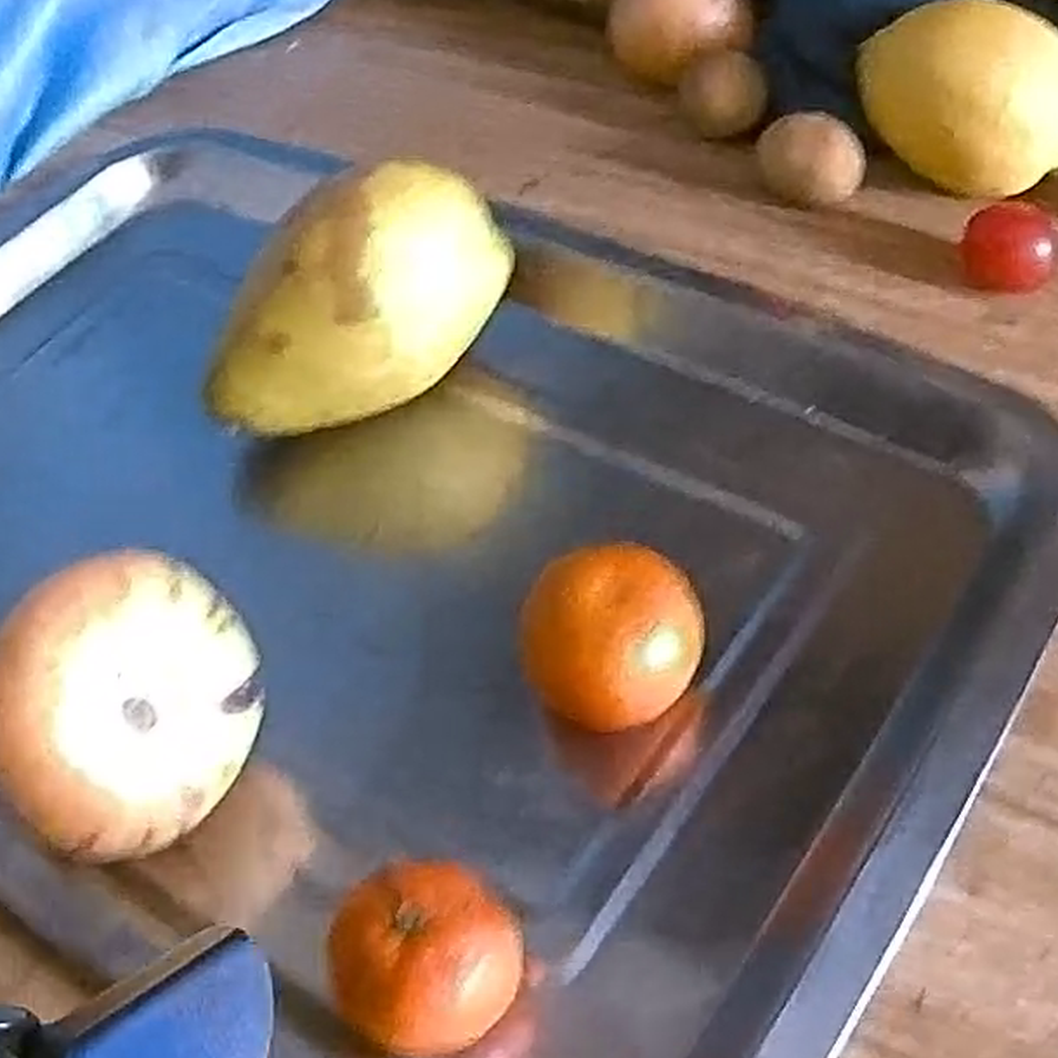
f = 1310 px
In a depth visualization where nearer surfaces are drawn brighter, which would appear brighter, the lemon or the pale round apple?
the pale round apple
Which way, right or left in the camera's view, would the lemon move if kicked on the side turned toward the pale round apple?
right
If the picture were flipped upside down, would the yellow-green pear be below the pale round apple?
yes
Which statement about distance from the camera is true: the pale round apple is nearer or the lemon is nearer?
the pale round apple is nearer
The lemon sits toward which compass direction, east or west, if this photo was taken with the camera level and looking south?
west
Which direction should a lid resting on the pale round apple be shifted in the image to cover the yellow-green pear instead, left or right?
right
